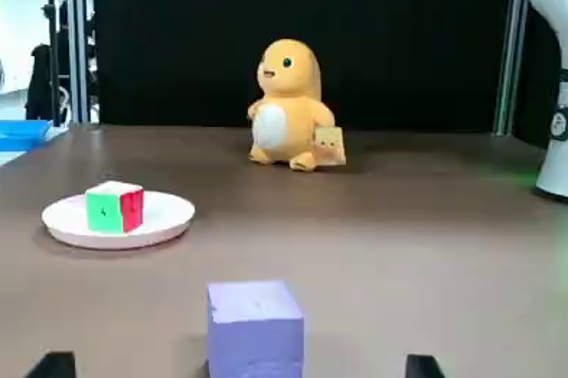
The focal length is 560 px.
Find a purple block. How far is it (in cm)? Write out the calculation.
Location: (253, 316)
Endpoints: (208, 343), (303, 343)
Size in the image = 303 - 208 = 95 px
Real size ≈ 6.2 cm
Distance = focal length · real size / size in the image = 560 · 6.2 / 95 = 36.5 cm
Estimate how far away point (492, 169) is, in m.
1.122
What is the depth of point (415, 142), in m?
1.398
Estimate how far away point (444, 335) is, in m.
0.472
